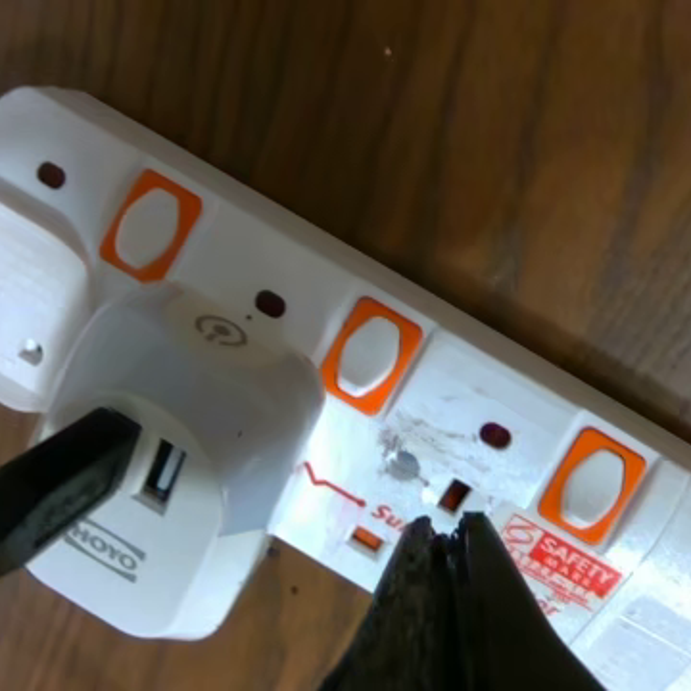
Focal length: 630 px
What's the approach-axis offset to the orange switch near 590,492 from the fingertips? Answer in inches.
1.4 inches.
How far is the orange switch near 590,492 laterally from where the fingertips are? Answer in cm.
Right by 3.4 centimeters.
